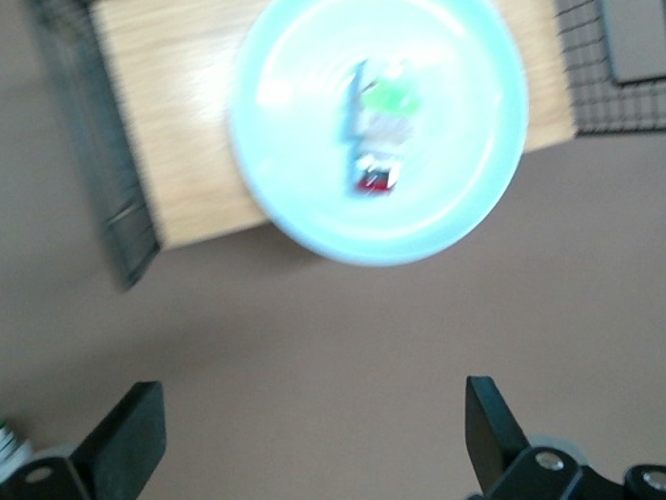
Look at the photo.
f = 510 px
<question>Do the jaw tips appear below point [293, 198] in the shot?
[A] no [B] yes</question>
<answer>B</answer>
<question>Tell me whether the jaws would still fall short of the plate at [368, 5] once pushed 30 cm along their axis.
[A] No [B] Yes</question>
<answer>A</answer>
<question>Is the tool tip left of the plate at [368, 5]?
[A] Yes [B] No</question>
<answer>A</answer>
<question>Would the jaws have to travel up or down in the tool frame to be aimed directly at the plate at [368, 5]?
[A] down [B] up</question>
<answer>B</answer>
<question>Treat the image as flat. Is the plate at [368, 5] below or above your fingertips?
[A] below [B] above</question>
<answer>B</answer>
